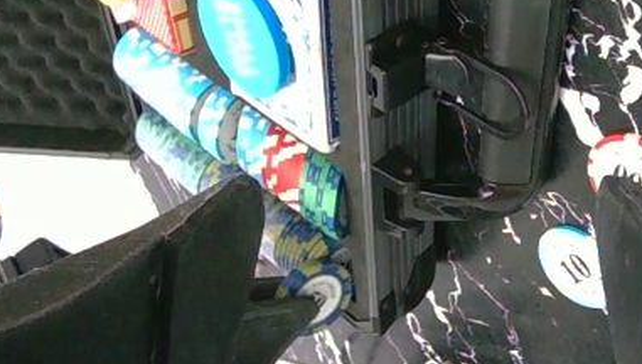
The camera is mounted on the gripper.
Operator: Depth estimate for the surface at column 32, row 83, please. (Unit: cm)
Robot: Around 51 centimetres.
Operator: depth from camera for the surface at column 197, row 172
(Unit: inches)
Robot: Maybe 16 inches.
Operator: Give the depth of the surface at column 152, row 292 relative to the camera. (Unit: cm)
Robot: 11 centimetres, roughly.
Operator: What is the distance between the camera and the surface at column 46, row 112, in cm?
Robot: The depth is 52 centimetres.
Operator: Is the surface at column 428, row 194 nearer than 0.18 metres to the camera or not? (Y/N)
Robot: N.
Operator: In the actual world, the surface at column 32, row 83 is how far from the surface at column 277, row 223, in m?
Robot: ~0.23 metres
